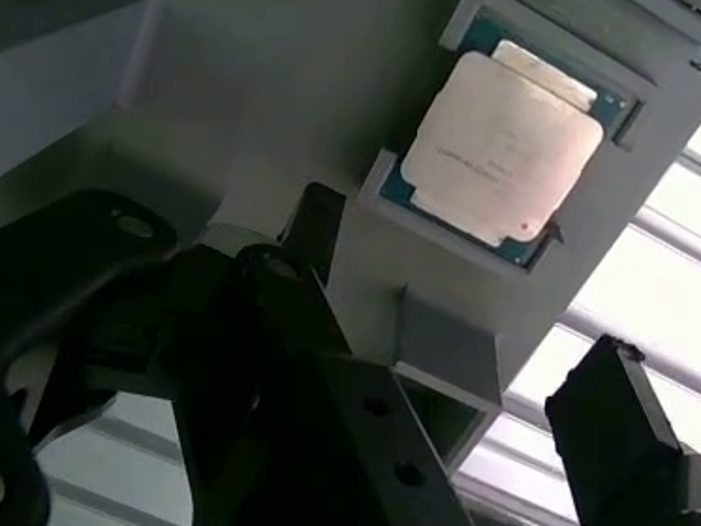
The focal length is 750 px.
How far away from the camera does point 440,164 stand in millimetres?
198

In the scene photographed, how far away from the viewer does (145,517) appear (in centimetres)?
29.3

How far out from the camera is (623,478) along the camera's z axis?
0.120 meters

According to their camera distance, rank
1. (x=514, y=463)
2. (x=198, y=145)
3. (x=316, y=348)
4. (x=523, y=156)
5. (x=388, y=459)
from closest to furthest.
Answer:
(x=388, y=459) < (x=316, y=348) < (x=523, y=156) < (x=198, y=145) < (x=514, y=463)

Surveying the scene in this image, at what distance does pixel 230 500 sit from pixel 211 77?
14.3 centimetres

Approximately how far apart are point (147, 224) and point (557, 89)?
0.120m

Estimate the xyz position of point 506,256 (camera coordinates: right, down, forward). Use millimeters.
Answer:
(45, -2, 211)

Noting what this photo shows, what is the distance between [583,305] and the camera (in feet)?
0.766

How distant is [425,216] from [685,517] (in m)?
0.125

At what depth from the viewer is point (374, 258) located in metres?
0.228

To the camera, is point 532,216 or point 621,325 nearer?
point 532,216

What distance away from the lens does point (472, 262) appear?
0.225 m

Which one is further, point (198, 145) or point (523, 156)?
point (198, 145)

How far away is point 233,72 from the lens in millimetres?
209

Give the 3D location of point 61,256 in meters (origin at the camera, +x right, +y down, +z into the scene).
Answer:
(-0.035, -0.001, 0.094)

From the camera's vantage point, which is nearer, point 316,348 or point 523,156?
point 316,348

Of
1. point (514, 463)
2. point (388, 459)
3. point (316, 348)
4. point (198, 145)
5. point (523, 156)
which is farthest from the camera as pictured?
point (514, 463)

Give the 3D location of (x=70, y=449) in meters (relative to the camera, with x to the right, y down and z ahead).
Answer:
(-0.104, 0.070, 0.280)

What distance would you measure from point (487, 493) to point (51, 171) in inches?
7.25

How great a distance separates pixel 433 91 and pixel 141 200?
9.1 cm

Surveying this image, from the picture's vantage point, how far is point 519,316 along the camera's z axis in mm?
232

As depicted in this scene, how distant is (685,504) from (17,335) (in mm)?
90

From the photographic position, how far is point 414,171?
200 millimetres
